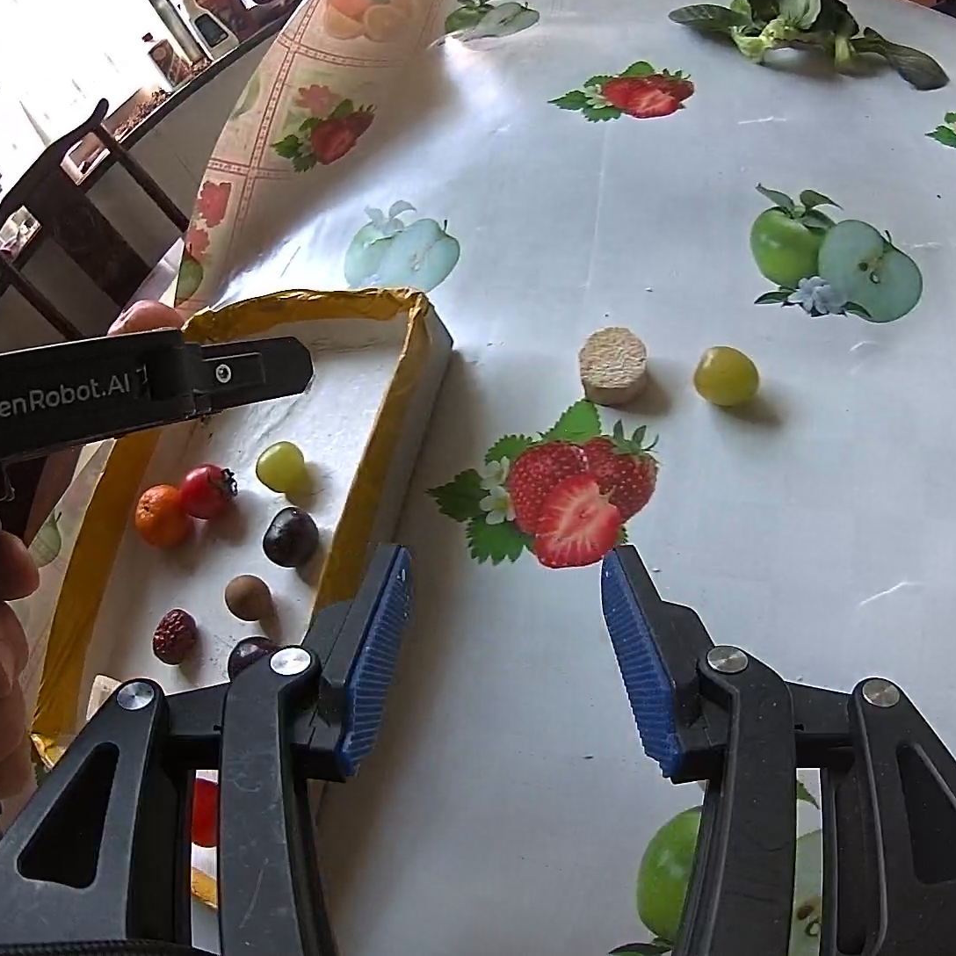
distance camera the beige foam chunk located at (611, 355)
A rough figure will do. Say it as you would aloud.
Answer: nine inches
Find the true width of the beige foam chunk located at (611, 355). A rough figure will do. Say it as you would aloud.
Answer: one inch
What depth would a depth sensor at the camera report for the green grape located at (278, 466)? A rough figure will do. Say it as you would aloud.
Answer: ten inches
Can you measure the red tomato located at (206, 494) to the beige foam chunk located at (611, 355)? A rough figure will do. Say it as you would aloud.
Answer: eight inches
